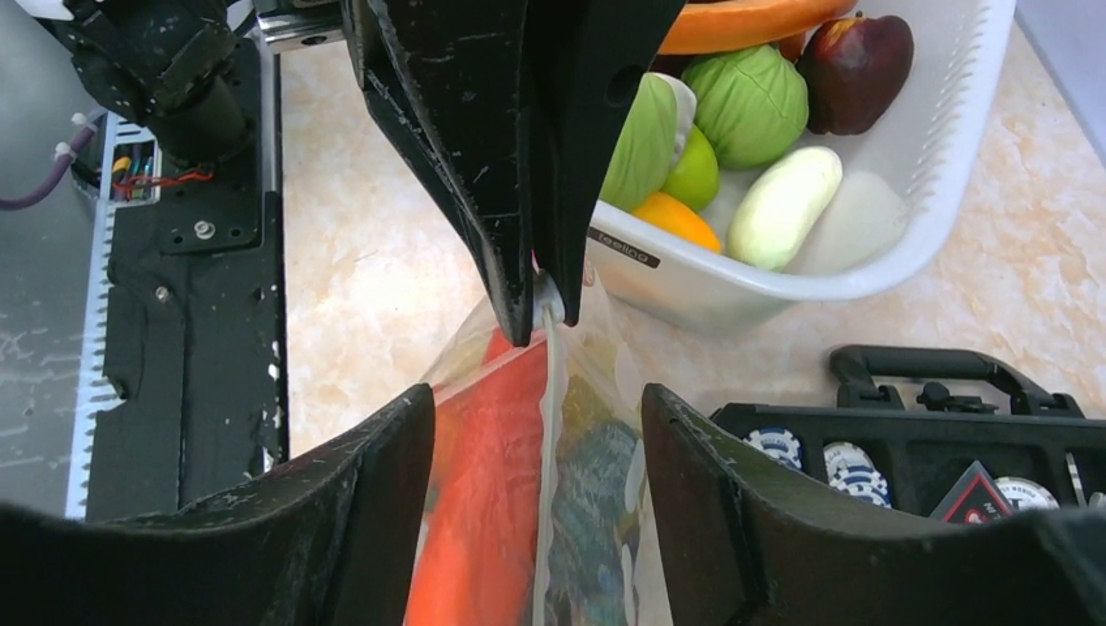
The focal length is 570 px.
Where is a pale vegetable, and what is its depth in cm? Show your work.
Pixel: (789, 196)
Endpoints: (752, 184), (812, 223)
Span in the image = √((812 - 752)² + (223 - 184)²) = 72 px
Real span ≈ 5.1 cm
Depth = focal length × real span / span in the image = 570 × 5.1 / 72 = 40.4 cm
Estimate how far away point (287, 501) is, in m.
0.073
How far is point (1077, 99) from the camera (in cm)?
53.7
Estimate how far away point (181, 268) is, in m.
0.405
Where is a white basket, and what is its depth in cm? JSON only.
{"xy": [881, 231], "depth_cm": 32.0}
